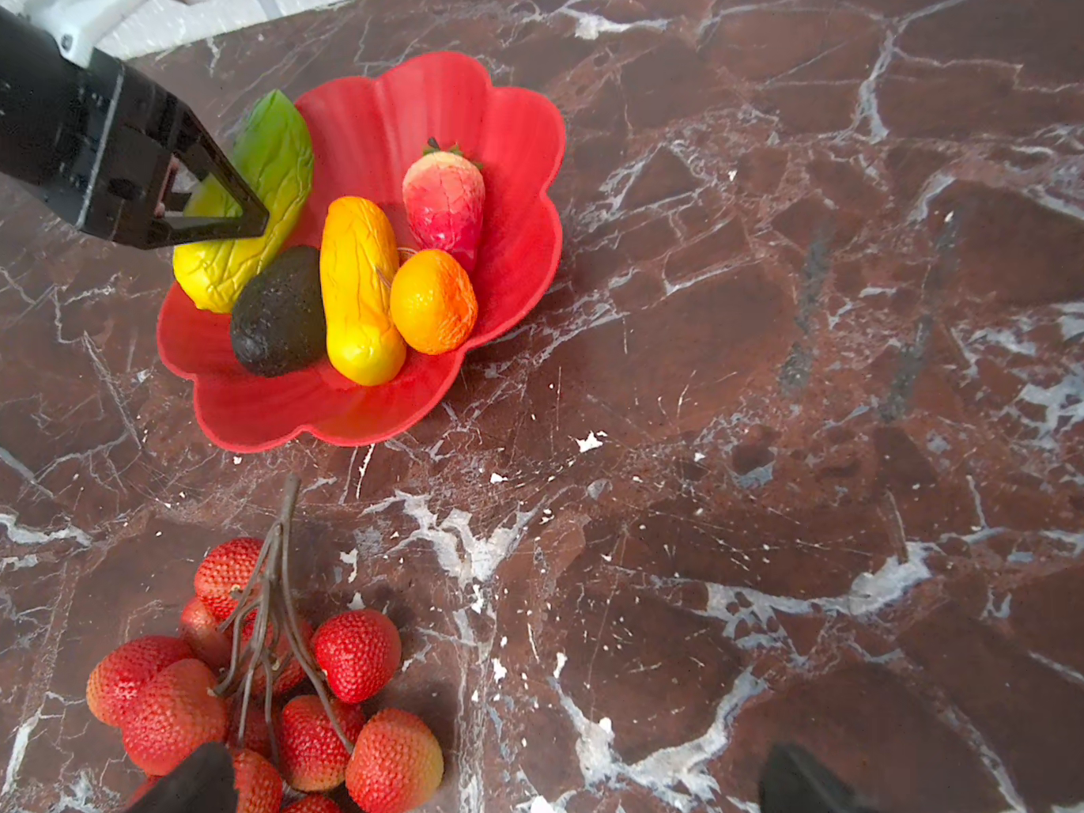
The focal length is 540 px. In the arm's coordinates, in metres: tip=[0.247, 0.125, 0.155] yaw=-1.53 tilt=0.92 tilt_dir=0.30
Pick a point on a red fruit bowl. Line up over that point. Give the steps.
Red fruit bowl: pixel (372, 120)
Spot straight below the gripper: (598, 732)
Error right in the picture ≈ -0.112 m
Error up in the picture ≈ 0.341 m
Picture right, in the arm's axes = (cos(yaw), sin(yaw)) = (cos(-1.53), sin(-1.53)) = (0.041, -0.999)
Picture up, in the arm's axes = (-sin(yaw), cos(yaw)) = (0.999, 0.041)
Move = error right × picture right + error up × picture up = -0.112 × (0.041, -0.999) + 0.341 × (0.999, 0.041) = (0.336, 0.126) m
Goal = tip + move = (0.247, 0.125) + (0.336, 0.126) = (0.583, 0.251) m
Distance to move = √(0.336² + 0.126²) = 0.359 m
Lined up before the move (within 0.02 m)? 0.359 ≥ 0.02, so no
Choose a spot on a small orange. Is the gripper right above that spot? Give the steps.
Small orange: pixel (435, 308)
Spot straight below the gripper: (598, 732)
Error right in the picture ≈ -0.061 m
Error up in the picture ≈ 0.184 m
Picture right, in the arm's axes = (cos(yaw), sin(yaw)) = (cos(-1.53), sin(-1.53)) = (0.041, -0.999)
Picture up, in the arm's axes = (-sin(yaw), cos(yaw)) = (0.999, 0.041)
Move = error right × picture right + error up × picture up = -0.061 × (0.041, -0.999) + 0.184 × (0.999, 0.041) = (0.181, 0.068) m
Goal = tip + move = (0.247, 0.125) + (0.181, 0.068) = (0.428, 0.193) m
Distance to move = √(0.181² + 0.068²) = 0.193 m
Lined up (within 0.02 m)? 0.193 ≥ 0.02, so no
